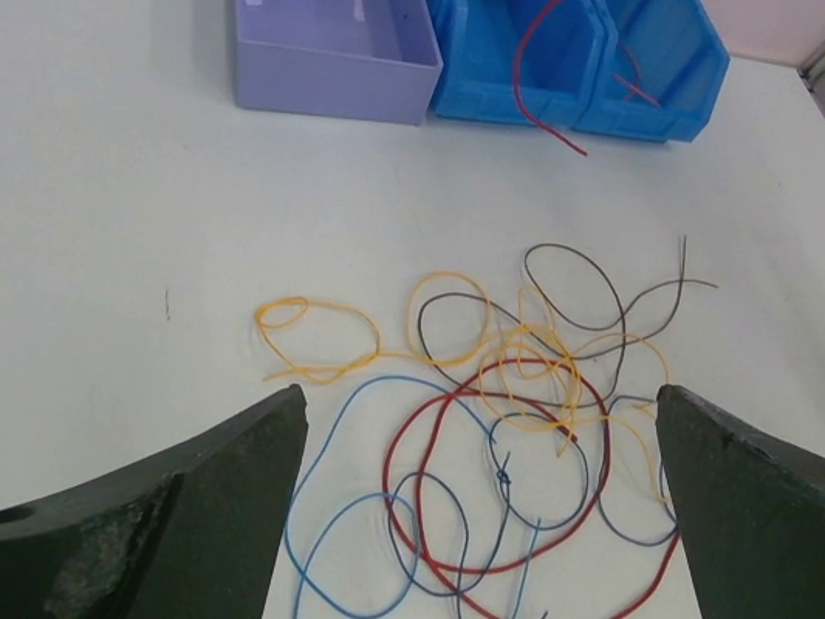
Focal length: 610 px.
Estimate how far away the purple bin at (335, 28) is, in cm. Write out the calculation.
Real size ~ 18.4 cm
Edge pixels: (237, 35), (434, 35)
Size in pixels = 434 - 237 = 197 px
Depth = focal length * real size / size in pixels = 610 * 18.4 / 197 = 57.0 cm
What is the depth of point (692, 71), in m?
0.67
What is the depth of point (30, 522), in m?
0.07
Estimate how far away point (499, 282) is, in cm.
53.0
